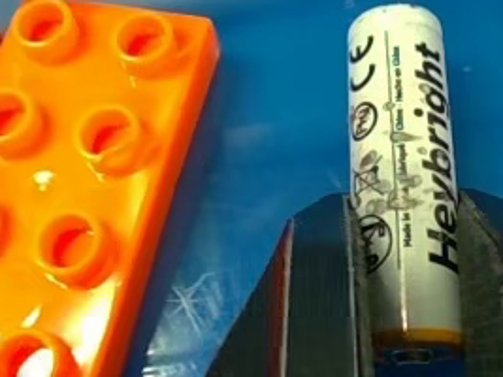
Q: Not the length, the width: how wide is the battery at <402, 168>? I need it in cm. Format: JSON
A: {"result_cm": 1.4}
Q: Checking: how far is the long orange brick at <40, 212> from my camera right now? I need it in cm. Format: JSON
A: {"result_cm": 9.8}
